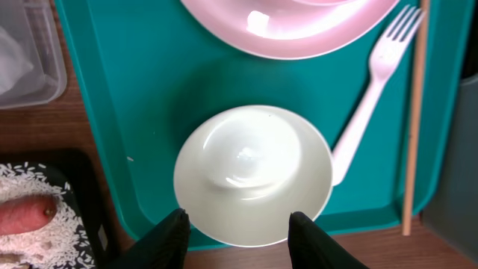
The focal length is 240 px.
Which one are the fingertips closer to: the chopstick at <416, 112> or the white fork at <373, 89>?
The white fork.
How far is it from the fingertips to the white bowl at <254, 173>? No need to be exact. Spell it out.
Twelve centimetres.
What lateral offset separates the carrot stick at <27, 213> from the gripper's fingertips? No need to be exact. Spell it out.
Seventeen centimetres to the left.
How much more forward travel do the fingers need to be level with the carrot stick at <27, 213>? No need to be exact. Spell it out.
Eight centimetres.
